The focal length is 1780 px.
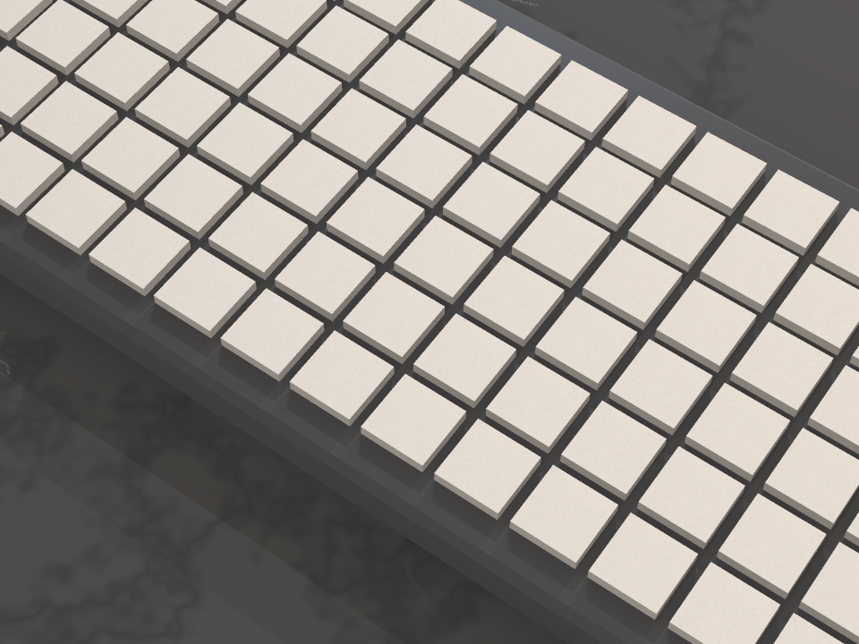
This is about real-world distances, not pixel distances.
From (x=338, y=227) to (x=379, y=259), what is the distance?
12 mm

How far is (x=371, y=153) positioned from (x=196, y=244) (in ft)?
0.15

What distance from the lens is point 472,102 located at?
42.2cm

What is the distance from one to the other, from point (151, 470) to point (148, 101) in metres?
0.09

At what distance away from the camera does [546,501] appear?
365 millimetres

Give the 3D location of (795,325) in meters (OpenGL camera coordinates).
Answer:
(0.080, -0.001, -0.389)

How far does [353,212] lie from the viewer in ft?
1.33

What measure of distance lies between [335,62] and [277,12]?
0.86 inches

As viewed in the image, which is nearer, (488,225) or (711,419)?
(711,419)

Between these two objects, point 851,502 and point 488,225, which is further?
point 488,225

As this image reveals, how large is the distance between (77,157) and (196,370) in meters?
0.07

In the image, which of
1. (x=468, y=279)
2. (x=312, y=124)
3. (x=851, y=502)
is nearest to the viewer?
(x=851, y=502)

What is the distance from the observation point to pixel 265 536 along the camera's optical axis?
37.9 centimetres

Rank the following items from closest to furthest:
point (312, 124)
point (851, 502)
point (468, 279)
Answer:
1. point (851, 502)
2. point (468, 279)
3. point (312, 124)

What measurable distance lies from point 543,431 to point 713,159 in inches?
3.29

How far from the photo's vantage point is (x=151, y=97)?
16.63 inches

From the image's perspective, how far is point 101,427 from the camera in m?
0.39

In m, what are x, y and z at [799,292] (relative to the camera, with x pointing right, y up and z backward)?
(0.082, 0.007, -0.393)

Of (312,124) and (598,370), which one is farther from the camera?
(312,124)

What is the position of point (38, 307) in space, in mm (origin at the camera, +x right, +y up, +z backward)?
(-91, 3, -411)

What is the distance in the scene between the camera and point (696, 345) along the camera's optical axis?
15.18 inches

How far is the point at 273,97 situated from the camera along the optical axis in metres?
0.42

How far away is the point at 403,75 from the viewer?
426mm
